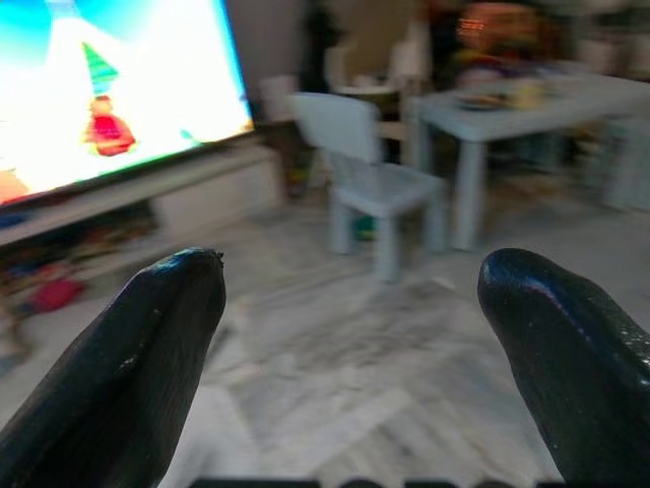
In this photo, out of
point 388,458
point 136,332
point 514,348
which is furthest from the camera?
point 388,458

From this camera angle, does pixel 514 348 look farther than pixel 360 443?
No

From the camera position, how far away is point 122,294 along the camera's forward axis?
73 mm

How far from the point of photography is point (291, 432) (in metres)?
0.941

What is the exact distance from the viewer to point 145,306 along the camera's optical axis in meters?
0.069

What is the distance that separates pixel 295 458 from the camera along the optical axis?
893 millimetres

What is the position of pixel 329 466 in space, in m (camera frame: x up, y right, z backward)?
(-0.475, 0.002, -0.872)

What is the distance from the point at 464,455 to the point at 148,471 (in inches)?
37.20

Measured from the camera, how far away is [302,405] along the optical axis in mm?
996

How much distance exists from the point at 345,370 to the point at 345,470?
0.253 m

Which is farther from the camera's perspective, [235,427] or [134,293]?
[235,427]

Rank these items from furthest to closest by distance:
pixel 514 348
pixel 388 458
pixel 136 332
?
pixel 388 458, pixel 514 348, pixel 136 332

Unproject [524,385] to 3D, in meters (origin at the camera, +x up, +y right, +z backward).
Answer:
(-0.030, 0.042, -0.087)

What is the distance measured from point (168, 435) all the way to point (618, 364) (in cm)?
7.6

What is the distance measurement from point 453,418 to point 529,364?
3.117 feet

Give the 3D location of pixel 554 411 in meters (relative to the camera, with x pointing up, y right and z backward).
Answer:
(-0.032, 0.043, -0.077)

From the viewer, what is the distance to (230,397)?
1045 millimetres

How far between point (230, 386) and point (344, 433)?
1.093ft

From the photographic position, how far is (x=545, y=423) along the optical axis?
80 millimetres

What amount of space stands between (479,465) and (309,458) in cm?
35.9

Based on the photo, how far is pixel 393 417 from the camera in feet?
3.087

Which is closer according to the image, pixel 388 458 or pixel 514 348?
pixel 514 348

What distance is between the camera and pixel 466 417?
92.3 centimetres
